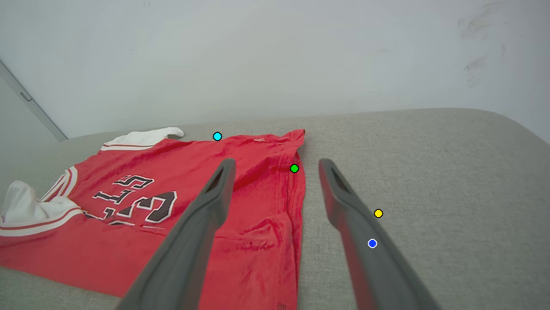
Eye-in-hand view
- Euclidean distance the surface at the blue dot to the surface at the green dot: 21.7 centimeters
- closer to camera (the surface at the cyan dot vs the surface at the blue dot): The surface at the blue dot
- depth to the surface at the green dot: 28.2 centimeters
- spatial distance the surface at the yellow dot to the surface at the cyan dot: 30.4 centimeters
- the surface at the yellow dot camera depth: 21.8 centimeters
